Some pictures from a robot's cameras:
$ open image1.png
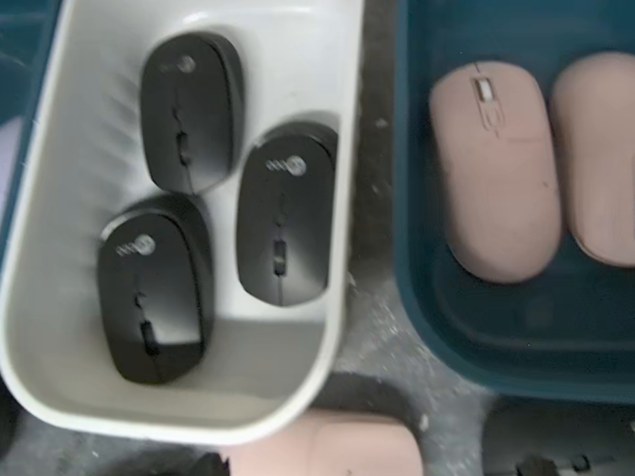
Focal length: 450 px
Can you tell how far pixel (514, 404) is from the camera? 8.1 inches
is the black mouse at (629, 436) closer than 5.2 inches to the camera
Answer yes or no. no
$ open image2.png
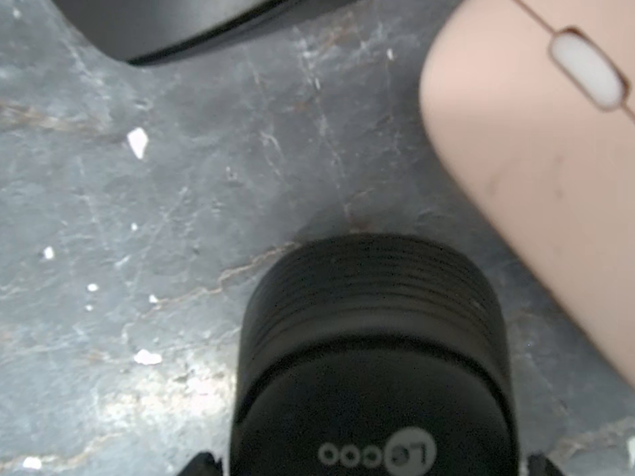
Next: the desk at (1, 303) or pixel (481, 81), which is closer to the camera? pixel (481, 81)
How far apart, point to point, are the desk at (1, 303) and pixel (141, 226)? 1.5 inches
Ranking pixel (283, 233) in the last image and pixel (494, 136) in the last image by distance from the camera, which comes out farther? pixel (283, 233) in the last image
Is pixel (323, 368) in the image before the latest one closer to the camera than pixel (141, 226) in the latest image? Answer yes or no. no
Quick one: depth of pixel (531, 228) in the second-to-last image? 7.9 inches
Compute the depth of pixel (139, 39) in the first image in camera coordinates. 11.6 inches
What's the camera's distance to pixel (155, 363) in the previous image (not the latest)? 10.0 inches
